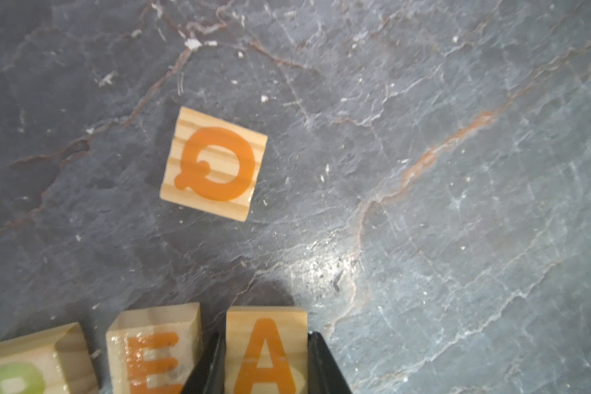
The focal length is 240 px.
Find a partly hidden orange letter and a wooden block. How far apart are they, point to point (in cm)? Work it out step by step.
Partly hidden orange letter: pixel (142, 367), depth ≈ 8.5 cm
Wooden block: pixel (216, 151), depth ≈ 8.0 cm
Gap across the image ≈ 7.5 cm
Depth gap = 8.5 − 8.0 = 0.5 cm
Distance = √(gap across the image² + depth gap²) = √(7.5² + 0.5²) = 7.5 cm
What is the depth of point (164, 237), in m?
0.095
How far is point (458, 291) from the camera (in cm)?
11.8
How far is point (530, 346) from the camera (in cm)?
12.8
